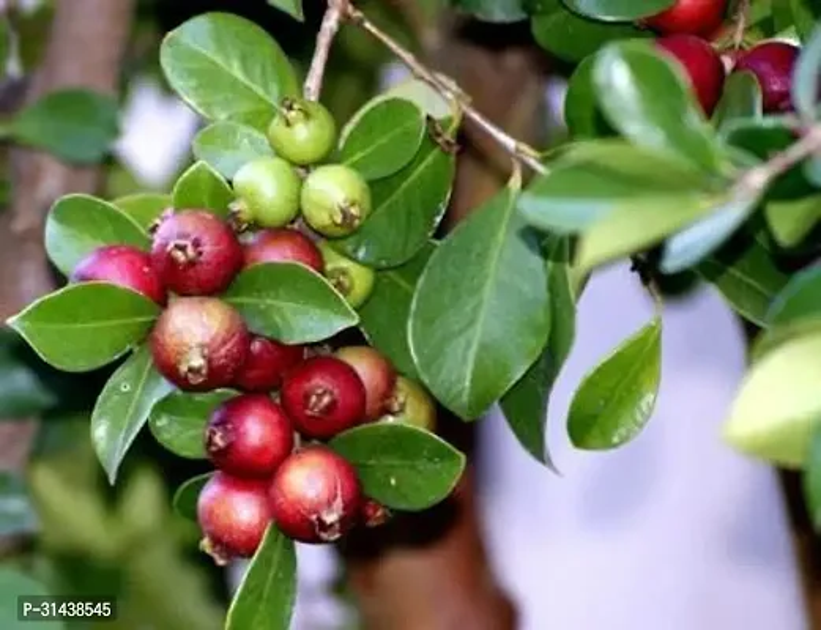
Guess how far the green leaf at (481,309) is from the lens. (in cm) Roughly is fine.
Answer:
Approximately 71 cm.
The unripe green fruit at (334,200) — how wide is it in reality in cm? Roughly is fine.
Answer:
Something like 2 cm.
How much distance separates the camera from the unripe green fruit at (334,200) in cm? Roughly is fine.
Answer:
Depth: 69 cm.
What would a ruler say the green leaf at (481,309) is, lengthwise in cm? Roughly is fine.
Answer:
Approximately 7 cm.
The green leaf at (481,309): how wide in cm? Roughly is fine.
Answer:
Approximately 4 cm.
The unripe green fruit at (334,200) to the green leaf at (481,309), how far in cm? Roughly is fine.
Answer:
approx 5 cm
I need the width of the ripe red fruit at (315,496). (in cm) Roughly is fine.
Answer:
I'd say 3 cm.
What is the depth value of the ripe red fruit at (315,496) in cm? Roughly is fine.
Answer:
Looks like 68 cm.
